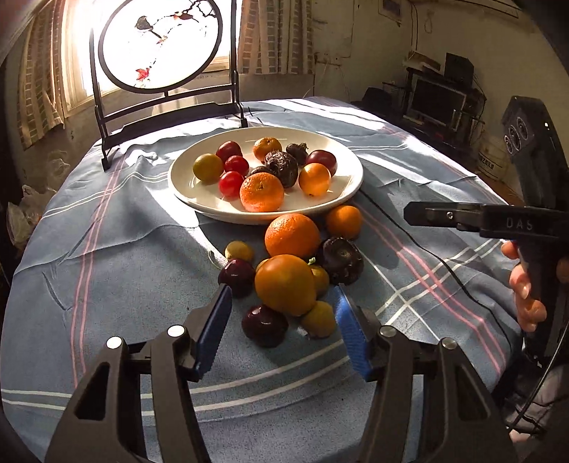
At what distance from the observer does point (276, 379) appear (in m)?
0.121

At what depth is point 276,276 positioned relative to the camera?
129 mm

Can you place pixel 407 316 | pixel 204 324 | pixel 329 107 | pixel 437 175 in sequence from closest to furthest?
pixel 204 324 → pixel 407 316 → pixel 437 175 → pixel 329 107

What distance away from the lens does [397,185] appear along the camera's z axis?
29.3 centimetres

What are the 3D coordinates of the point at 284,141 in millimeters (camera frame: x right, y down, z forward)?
(1, -158, 362)

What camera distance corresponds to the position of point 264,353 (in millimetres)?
135

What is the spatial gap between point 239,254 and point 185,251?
0.187 ft

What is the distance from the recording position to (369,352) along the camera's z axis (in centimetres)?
6.7

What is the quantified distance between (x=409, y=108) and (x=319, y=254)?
5.756 ft

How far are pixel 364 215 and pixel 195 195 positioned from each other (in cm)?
20.5

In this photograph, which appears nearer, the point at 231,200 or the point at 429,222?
the point at 429,222

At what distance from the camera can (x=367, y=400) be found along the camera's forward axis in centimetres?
10.5

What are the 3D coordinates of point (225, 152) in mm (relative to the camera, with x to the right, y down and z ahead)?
(-82, -110, 283)

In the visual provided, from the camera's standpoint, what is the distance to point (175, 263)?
18.6 centimetres

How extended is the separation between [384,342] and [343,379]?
78 mm

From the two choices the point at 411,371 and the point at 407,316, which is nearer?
the point at 411,371

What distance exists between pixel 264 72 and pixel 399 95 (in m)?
1.029

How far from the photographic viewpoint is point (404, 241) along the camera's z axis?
21.8 cm

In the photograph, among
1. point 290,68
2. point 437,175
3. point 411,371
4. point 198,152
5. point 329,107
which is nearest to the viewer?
point 411,371

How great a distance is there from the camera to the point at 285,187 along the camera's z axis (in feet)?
0.852

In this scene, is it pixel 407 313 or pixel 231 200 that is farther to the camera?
pixel 231 200

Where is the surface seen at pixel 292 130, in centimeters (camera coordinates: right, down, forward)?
(1.5, -18.1, 36.6)

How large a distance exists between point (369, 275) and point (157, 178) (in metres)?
0.326
